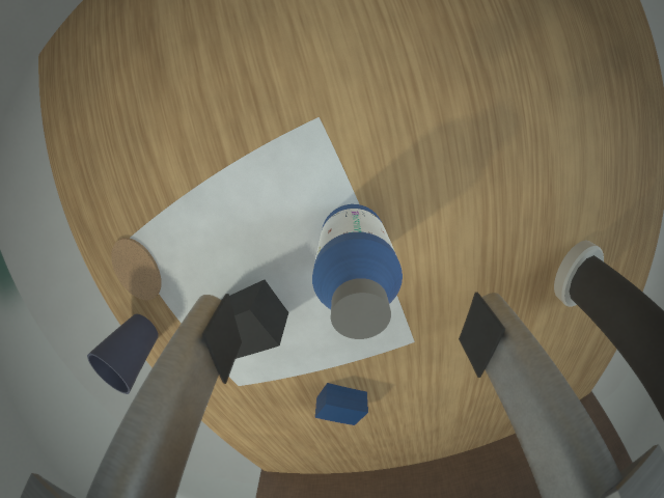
- Give the depth of the spot at pixel x=185, y=302 relative to the camera.
- roughly 0.269 metres
- Given 0.27 metres, is the block at x=258, y=317 nearer the camera than that? Answer yes or no.
- yes
- Please tell me the depth of the cup at x=123, y=353 as seen from the camera.
- roughly 0.222 metres
- What distance separates the coaster at x=136, y=269 from the camera?
- roughly 0.249 metres
- How much further away from here is the spot at pixel x=170, y=140 than the bottle at x=356, y=272?
- roughly 0.062 metres
